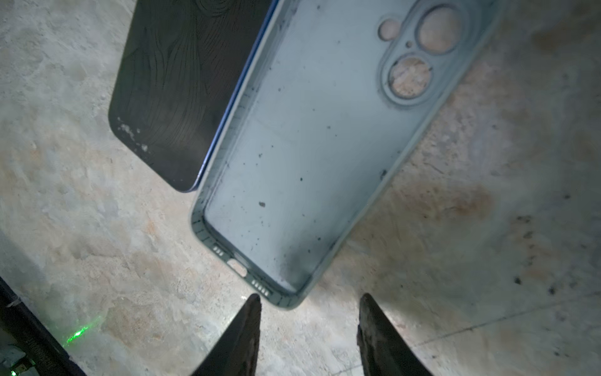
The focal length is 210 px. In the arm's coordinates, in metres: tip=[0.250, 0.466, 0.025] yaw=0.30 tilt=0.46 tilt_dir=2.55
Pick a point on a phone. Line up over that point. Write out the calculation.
Phone: pixel (192, 41)
Going straight down, the gripper lands at: (315, 285)
Offset right in the image ≈ -0.058 m
Offset up in the image ≈ 0.114 m
Image right, in the arm's axes = (cos(yaw), sin(yaw)) = (cos(0.30), sin(0.30)) = (0.955, 0.296)
Image up, in the arm's axes = (-sin(yaw), cos(yaw)) = (-0.296, 0.955)
Move = offset right × image right + offset up × image up = -0.058 × (0.955, 0.296) + 0.114 × (-0.296, 0.955) = (-0.089, 0.092) m
New position = tip + move = (0.250, 0.466) + (-0.089, 0.092) = (0.161, 0.558) m
Distance to move = √((-0.089)² + 0.092²) = 0.128 m
Lined up already (within 0.02 m)? 0.128 ≥ 0.02, so no
